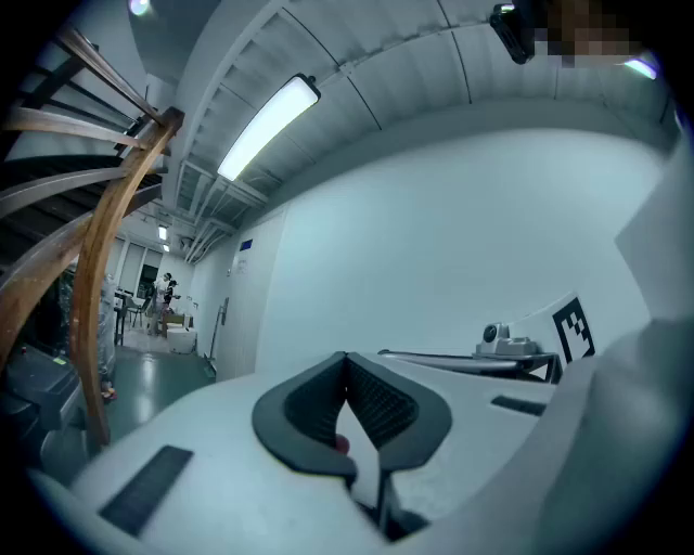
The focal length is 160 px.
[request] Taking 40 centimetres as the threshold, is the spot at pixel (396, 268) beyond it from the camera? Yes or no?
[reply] Yes.
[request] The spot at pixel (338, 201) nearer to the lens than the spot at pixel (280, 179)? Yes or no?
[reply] Yes.
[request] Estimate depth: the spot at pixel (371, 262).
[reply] Maybe 85.1 centimetres.
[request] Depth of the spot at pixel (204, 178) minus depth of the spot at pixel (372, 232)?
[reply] 50.4 centimetres, approximately.
